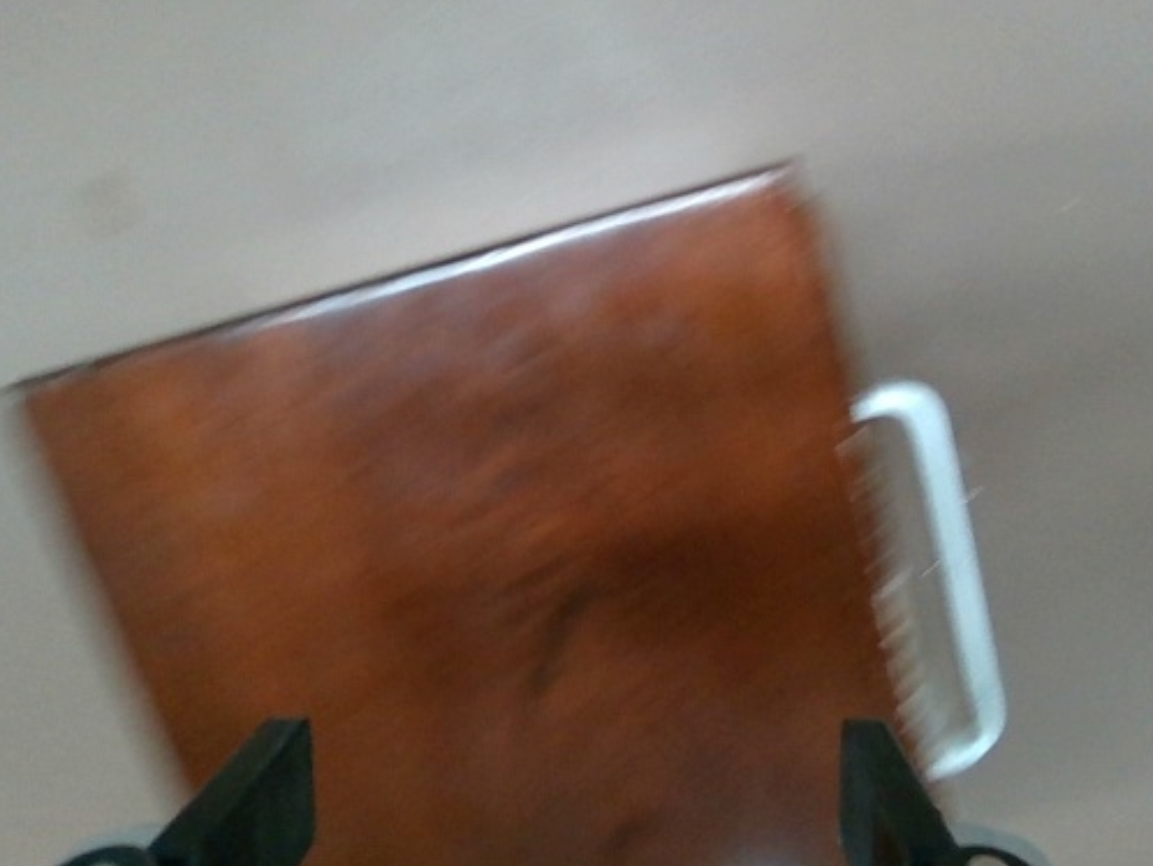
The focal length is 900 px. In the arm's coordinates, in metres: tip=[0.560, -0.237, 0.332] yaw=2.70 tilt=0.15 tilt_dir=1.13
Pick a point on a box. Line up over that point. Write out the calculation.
Box: at (512, 598)
Going straight down, the gripper lands at: (601, 501)
Gap right in the image ≈ -0.030 m
Gap up in the image ≈ -0.033 m
Image right, in the arm's axes = (cos(yaw), sin(yaw)) = (cos(2.70), sin(2.70)) = (-0.904, 0.427)
Image up, in the arm's axes = (-sin(yaw), cos(yaw)) = (-0.427, -0.904)
Move = gap right × image right + gap up × image up = -0.030 × (-0.904, 0.427) + (-0.033) × (-0.427, -0.904) = (0.041, 0.017) m
Goal = tip + move = (0.560, -0.237) + (0.041, 0.017) = (0.601, -0.220) m
Distance to move = √(0.041² + 0.017²) = 0.044 m
Lined up before the move (within 0.02 m)? 0.044 ≥ 0.02, so no
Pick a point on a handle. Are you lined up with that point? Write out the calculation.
Handle: at (941, 556)
Going straight down, the gripper lands at: (601, 501)
Gap right in the image ≈ 0.186 m
Gap up in the image ≈ -0.113 m
Image right, in the arm's axes = (cos(yaw), sin(yaw)) = (cos(2.70), sin(2.70)) = (-0.904, 0.427)
Image up, in the arm's axes = (-sin(yaw), cos(yaw)) = (-0.427, -0.904)
Move = gap right × image right + gap up × image up = 0.186 × (-0.904, 0.427) + (-0.113) × (-0.427, -0.904) = (-0.120, 0.182) m
Goal = tip + move = (0.560, -0.237) + (-0.120, 0.182) = (0.440, -0.055) m
Distance to move = √((-0.120)² + 0.182²) = 0.218 m
Lined up (within 0.02 m)? 0.218 ≥ 0.02, so no
